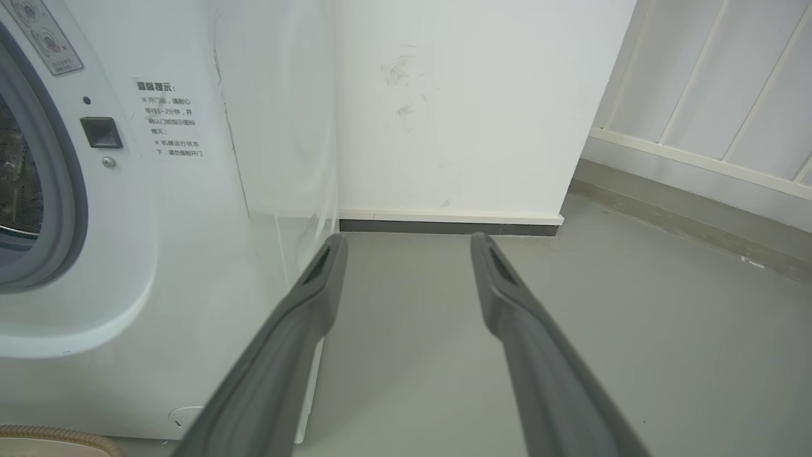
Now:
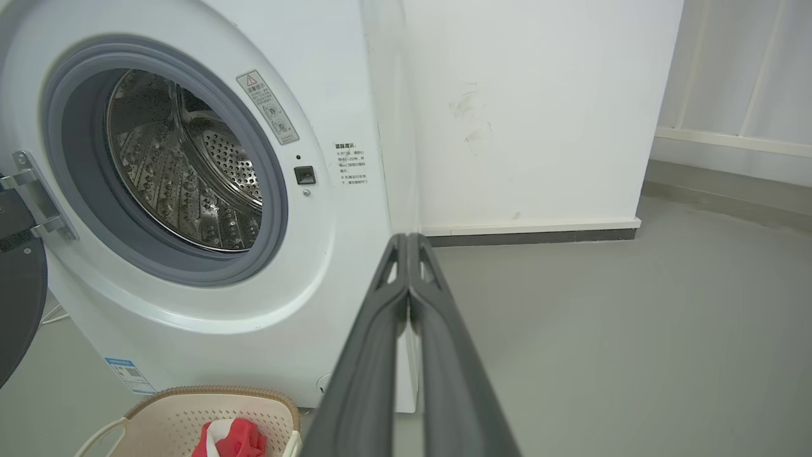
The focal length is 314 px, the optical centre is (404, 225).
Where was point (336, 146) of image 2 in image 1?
[139, 85]
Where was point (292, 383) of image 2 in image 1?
[134, 416]
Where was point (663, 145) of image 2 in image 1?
[592, 145]
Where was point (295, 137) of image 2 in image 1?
[77, 64]
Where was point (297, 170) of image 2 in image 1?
[86, 123]
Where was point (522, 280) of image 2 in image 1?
[444, 274]
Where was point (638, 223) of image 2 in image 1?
[561, 221]
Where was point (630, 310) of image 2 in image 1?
[548, 312]
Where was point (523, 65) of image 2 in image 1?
[468, 32]
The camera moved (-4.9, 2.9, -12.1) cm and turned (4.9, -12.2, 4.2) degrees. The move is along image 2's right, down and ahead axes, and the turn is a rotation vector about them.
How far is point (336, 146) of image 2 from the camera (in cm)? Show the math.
Same point in image 1: (139, 85)
Lens distortion: too large to triangulate
Estimated depth ≈ 34.1 cm
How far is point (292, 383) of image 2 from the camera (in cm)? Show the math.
Same point in image 1: (134, 416)
Lens distortion: too large to triangulate
Estimated depth ≈ 56.0 cm
